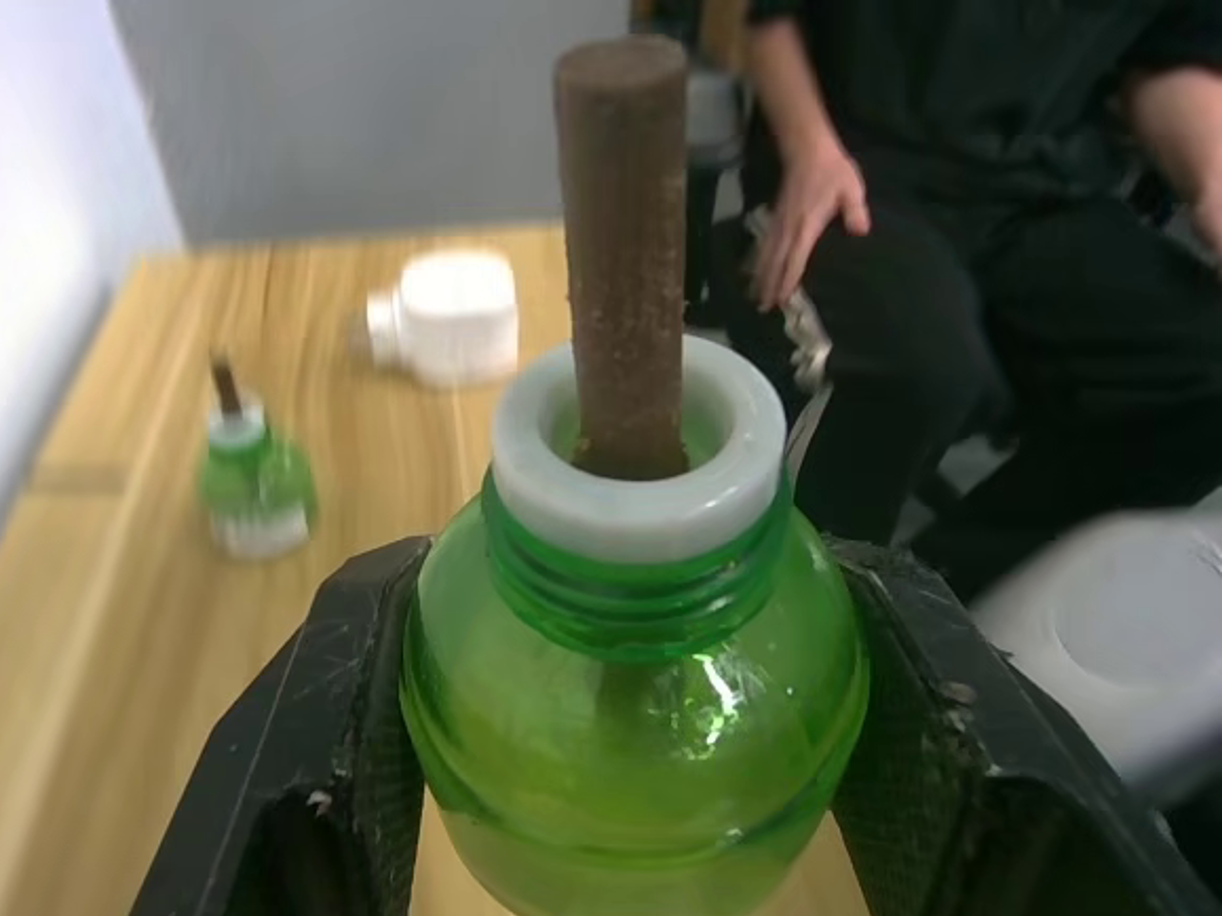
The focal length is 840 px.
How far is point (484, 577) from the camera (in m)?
0.068
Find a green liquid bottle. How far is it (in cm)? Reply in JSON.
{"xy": [634, 676], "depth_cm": 6.3}
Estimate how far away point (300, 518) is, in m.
0.321
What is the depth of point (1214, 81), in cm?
84.2
